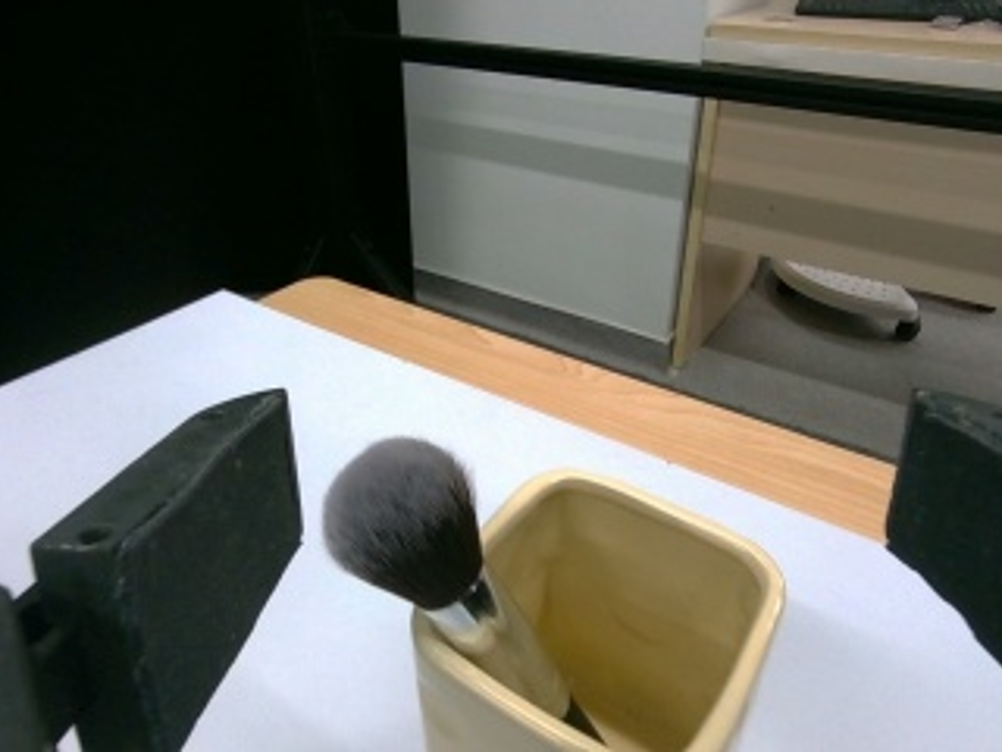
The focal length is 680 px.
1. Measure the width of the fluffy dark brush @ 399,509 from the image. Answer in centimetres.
Just about 3.6 cm.
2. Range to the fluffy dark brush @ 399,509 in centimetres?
Close to 14.5 cm.
